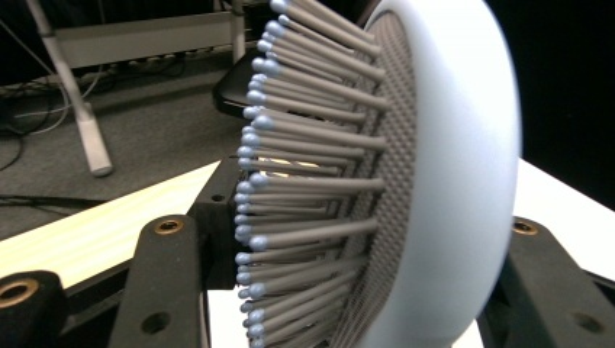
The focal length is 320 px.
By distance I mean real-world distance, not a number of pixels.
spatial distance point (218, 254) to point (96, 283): 2.8 cm
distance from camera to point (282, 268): 7.2 cm
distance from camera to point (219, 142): 138.4 cm
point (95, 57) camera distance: 125.8 cm
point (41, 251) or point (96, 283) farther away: point (41, 251)
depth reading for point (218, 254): 8.6 cm
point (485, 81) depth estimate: 5.2 cm
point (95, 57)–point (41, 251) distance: 128.2 cm
